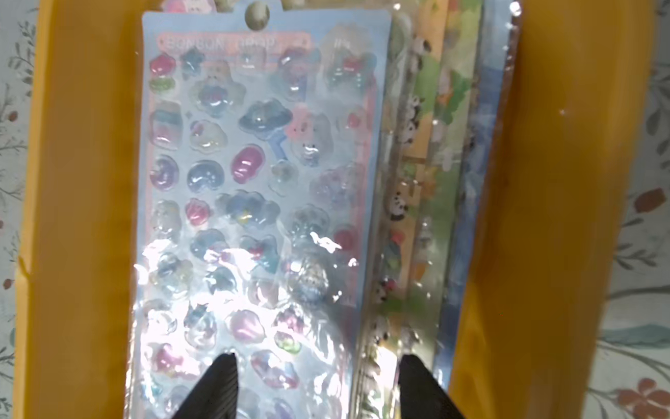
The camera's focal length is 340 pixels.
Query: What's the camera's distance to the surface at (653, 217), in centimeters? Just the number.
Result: 12.8
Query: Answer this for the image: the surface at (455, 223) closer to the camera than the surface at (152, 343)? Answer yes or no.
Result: Yes.
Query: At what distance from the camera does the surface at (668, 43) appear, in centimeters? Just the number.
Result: 12.0
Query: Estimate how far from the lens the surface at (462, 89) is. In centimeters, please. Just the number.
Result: 10.3
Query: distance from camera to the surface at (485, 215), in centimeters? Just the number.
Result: 11.3
